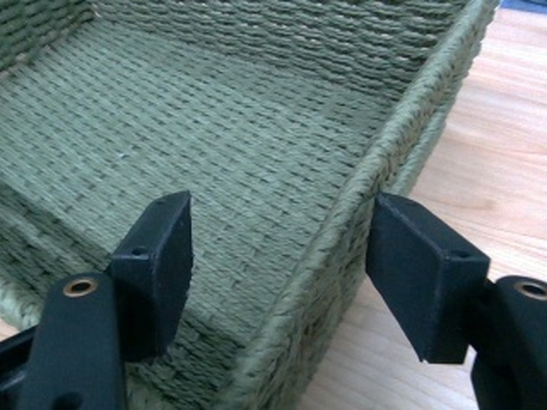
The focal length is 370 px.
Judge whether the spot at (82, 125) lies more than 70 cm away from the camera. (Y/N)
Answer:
N.
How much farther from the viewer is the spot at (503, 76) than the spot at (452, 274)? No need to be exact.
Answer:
24 cm.
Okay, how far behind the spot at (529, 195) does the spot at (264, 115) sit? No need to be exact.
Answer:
5 cm.
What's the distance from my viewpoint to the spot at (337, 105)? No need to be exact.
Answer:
29 cm.
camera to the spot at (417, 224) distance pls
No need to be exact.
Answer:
8 cm.
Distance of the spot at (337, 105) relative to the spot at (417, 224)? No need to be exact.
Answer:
22 cm.
